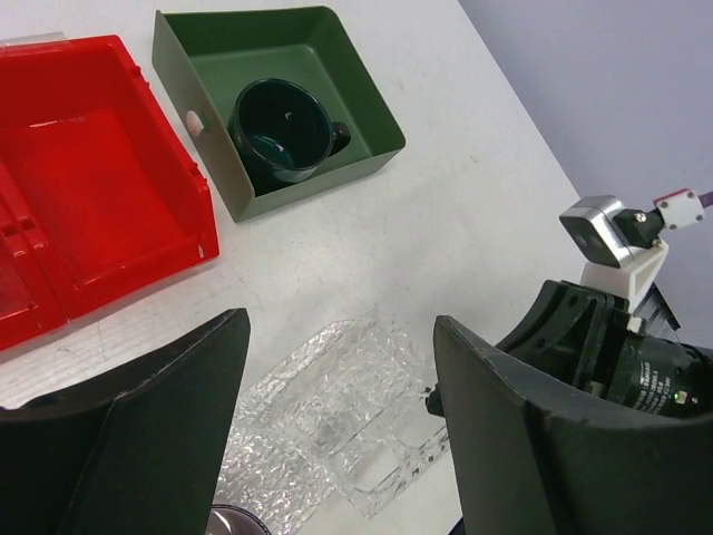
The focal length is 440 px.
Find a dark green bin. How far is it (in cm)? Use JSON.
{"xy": [357, 100], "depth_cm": 50.2}
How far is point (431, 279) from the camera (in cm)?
50.9
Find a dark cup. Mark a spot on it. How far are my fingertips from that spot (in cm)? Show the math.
Where the fingertips would meet: at (339, 322), depth ≈ 14.9 cm
Dark cup: at (284, 128), depth ≈ 42.7 cm
Ahead = object depth - fingertip depth = 42.7 - 14.9 = 27.8 cm
Right of the fingertips ≈ -6.3 cm
Down from the fingertips ≈ -15.7 cm
Total distance = √(ahead² + right² + down²) = √(27.8² + (-6.3)² + (-15.7)²) = 32.5 cm
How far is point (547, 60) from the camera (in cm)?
68.7
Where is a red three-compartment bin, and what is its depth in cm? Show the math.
Position in the image: (78, 201)
Edge pixels: (109, 36), (109, 302)
Apparent size = 302 - 36 = 266 px
True size ≈ 20.1 cm
Distance from the camera = focal length × true size / apparent size = 440 × 20.1 / 266 = 33.2 cm
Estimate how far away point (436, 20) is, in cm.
66.6
